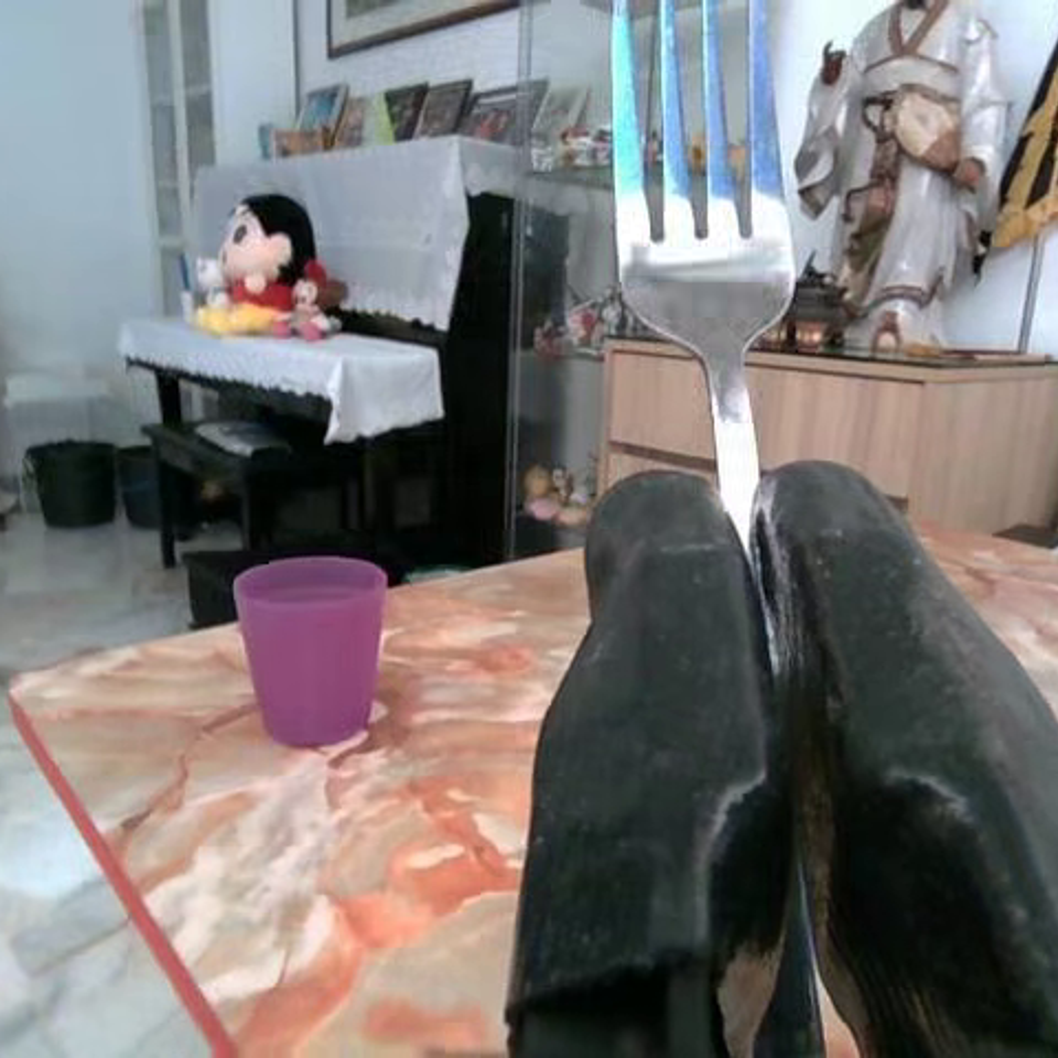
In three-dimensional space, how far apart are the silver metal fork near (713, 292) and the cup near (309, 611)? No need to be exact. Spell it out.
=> Thirty-six centimetres.
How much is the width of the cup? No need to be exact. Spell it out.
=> Six centimetres.
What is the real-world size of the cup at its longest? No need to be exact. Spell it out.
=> Ten centimetres.
